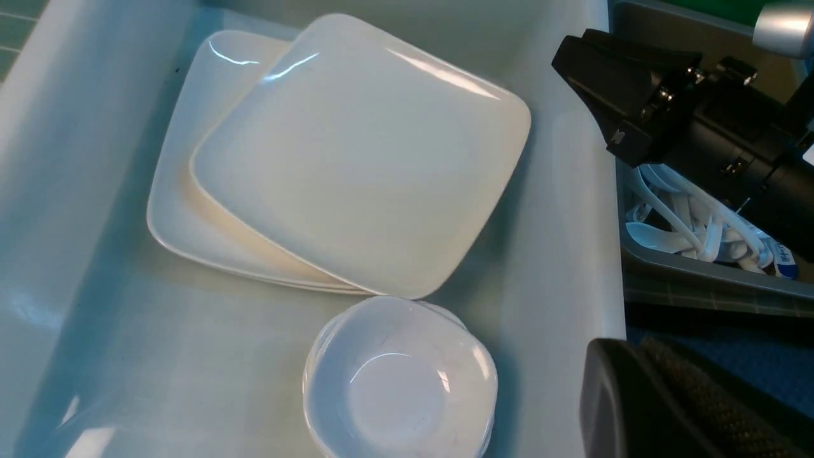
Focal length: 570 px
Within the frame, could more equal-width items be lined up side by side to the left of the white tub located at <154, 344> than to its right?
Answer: no
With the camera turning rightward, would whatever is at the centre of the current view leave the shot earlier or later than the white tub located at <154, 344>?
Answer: later
